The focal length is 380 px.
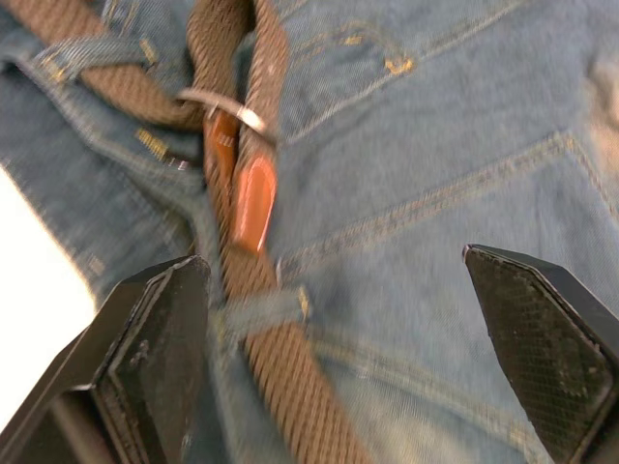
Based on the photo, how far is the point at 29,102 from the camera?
0.165 metres

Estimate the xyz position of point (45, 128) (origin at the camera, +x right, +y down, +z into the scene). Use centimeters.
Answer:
(-11.6, -4.5, 16.5)

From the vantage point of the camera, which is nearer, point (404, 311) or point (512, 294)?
point (512, 294)

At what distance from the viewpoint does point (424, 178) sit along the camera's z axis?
19.7 centimetres

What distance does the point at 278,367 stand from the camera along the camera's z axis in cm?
13.9

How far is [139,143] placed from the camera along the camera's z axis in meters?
0.163

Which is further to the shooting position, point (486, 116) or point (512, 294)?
point (486, 116)

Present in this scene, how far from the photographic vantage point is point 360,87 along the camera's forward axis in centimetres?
20.4

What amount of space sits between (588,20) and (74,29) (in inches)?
11.71

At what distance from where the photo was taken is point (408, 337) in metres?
0.170

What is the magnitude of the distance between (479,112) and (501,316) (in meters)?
0.163

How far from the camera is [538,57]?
231 mm

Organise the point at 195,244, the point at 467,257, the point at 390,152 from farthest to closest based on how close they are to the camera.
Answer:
the point at 390,152, the point at 195,244, the point at 467,257

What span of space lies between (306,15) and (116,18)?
0.316ft

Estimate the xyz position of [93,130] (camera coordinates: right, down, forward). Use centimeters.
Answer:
(-9.1, -4.2, 16.0)

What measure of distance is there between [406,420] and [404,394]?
0.011m

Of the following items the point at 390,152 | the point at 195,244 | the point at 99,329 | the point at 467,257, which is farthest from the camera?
the point at 390,152

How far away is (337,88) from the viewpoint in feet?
0.660

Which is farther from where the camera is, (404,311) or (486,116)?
(486,116)

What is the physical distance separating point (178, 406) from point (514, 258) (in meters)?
0.075

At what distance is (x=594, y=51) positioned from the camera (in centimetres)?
24.1

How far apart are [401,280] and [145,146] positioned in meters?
0.130

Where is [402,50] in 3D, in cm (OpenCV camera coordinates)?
(5.4, -10.2, 21.5)
